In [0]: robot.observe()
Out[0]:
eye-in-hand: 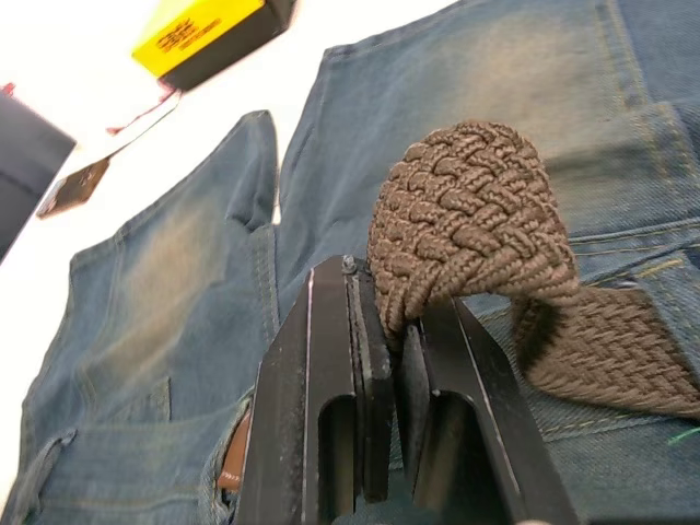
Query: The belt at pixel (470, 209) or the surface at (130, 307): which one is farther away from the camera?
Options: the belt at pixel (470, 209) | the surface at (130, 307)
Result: the surface at (130, 307)
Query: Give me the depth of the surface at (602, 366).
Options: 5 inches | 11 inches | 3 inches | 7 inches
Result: 5 inches
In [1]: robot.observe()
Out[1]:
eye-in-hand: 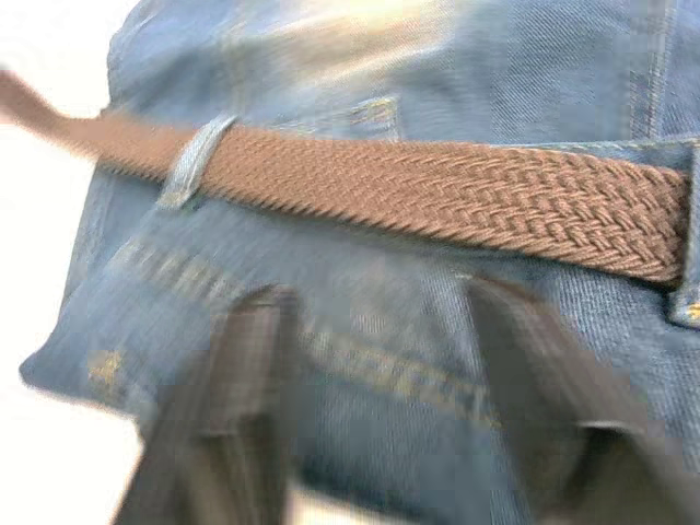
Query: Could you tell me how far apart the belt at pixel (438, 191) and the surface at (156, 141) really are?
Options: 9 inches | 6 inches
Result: 6 inches
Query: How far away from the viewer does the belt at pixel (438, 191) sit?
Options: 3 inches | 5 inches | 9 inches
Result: 5 inches
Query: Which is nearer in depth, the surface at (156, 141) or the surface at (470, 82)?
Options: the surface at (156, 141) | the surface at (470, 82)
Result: the surface at (470, 82)
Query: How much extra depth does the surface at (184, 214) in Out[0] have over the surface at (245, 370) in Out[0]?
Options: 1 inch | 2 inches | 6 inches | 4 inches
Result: 6 inches
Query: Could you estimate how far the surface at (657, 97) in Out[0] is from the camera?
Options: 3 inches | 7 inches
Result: 7 inches
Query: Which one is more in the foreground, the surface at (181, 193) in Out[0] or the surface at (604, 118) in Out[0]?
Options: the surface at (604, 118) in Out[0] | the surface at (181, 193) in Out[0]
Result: the surface at (604, 118) in Out[0]
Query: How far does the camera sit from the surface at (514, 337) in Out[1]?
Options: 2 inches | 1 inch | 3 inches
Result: 3 inches
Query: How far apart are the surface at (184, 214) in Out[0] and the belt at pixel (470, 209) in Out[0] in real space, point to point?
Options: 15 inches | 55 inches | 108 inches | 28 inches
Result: 15 inches
